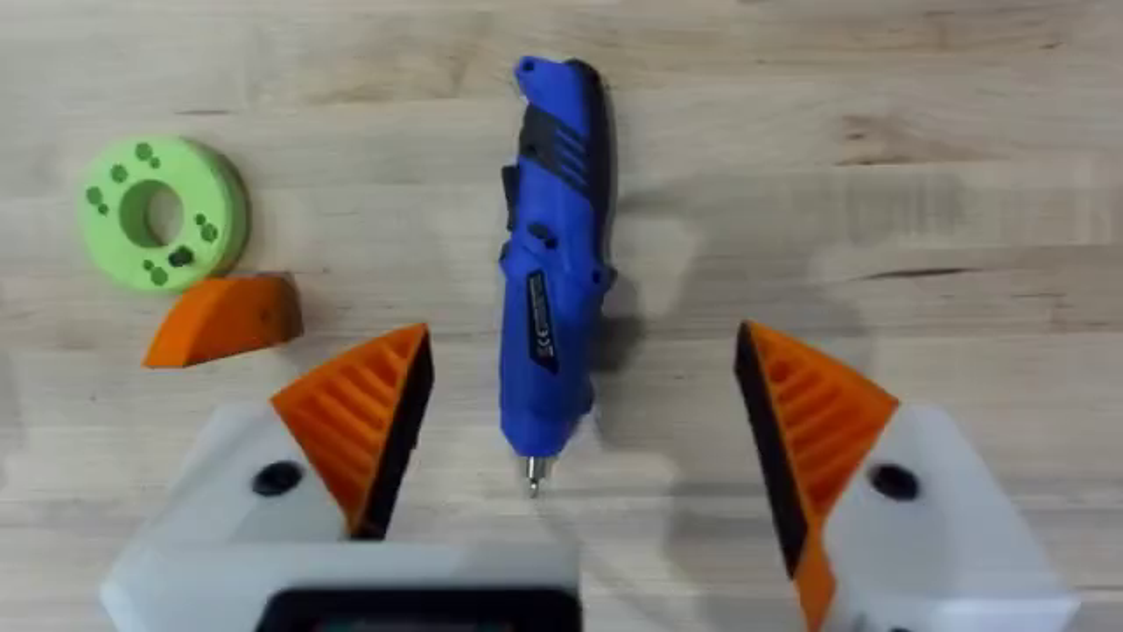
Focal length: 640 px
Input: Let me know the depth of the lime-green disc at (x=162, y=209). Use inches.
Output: Roughly 14.6 in from the viewpoint.
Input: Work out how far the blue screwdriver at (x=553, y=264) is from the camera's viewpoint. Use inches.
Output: Roughly 12.5 in from the viewpoint.
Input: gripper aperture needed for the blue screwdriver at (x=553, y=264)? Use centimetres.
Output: 5.7 cm or so.
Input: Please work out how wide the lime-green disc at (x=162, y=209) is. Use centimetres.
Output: roughly 9.3 cm
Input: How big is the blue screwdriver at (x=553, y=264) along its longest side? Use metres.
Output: Around 0.197 m, longest side.
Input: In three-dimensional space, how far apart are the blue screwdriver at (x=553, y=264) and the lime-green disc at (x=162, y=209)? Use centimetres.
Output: I'd say 23.7 cm.
